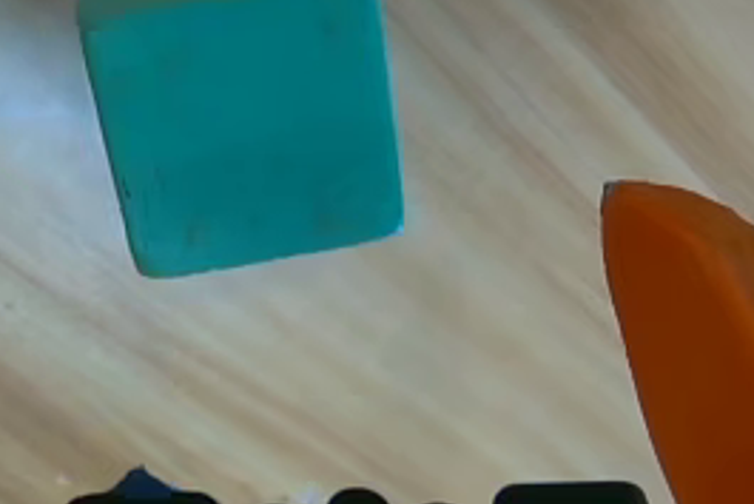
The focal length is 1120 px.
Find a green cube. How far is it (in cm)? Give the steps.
Pixel: (231, 35)
Edge pixels: (99, 119), (385, 66)
Size in pixels = √((385 − 99)² + (119 − 66)²) = 291 px
True size ≈ 3.9 cm
Depth = focal length × true size ÷ size in pixels = 1120 × 3.9 ÷ 291 = 15.0 cm
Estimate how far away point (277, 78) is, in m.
0.15
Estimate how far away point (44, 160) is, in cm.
19.8
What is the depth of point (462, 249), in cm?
21.0
